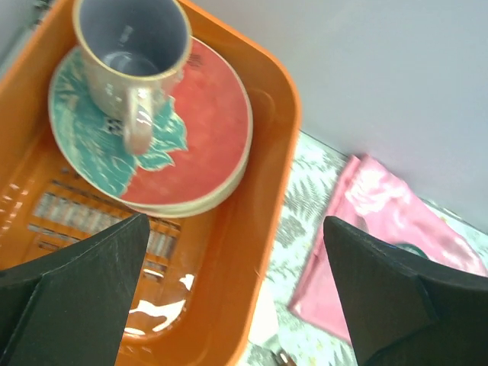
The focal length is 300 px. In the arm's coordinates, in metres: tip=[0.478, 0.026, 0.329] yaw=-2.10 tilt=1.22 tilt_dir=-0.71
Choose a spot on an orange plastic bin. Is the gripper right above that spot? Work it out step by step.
Orange plastic bin: at (255, 228)
Spot straight below the gripper: (133, 256)
Gap right in the image ≈ 0.106 m
Gap up in the image ≈ 0.027 m
Image right, in the arm's axes = (cos(yaw), sin(yaw)) = (cos(-2.10), sin(-2.10)) = (-0.505, -0.863)
Image up, in the arm's axes = (-sin(yaw), cos(yaw)) = (0.863, -0.505)
Move = gap right × image right + gap up × image up = 0.106 × (-0.505, -0.863) + 0.027 × (0.863, -0.505) = (-0.030, -0.105) m
New position = tip + move = (0.478, 0.026) + (-0.030, -0.105) = (0.448, -0.079) m
Length of the move = √((-0.030)² + (-0.105)²) = 0.109 m
Lined up (within 0.02 m)? 0.109 ≥ 0.02, so no
